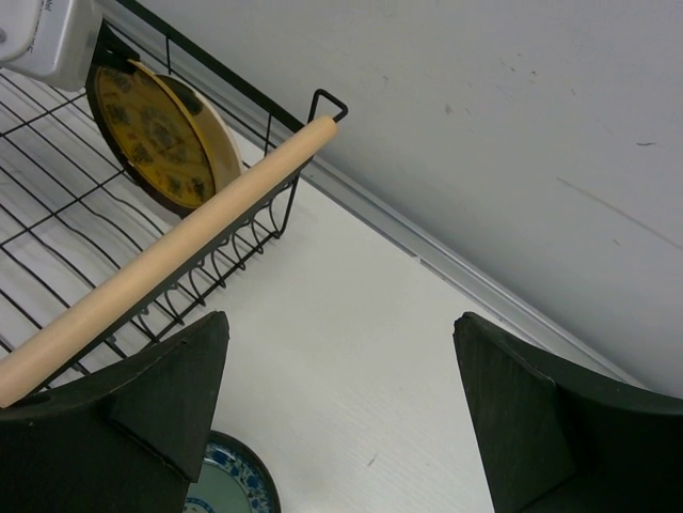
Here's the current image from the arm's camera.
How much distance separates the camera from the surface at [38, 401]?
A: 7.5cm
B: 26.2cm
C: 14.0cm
A
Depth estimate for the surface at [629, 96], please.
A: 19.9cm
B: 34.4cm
B
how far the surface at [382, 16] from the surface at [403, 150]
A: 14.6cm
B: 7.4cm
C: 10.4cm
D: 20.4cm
A
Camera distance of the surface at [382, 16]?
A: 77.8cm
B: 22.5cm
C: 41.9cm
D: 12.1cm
C
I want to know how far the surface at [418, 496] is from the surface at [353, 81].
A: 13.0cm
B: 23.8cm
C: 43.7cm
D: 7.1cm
C
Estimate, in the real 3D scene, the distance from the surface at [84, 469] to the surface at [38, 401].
1.8cm
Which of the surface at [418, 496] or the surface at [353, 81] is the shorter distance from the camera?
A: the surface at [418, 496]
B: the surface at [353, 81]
A
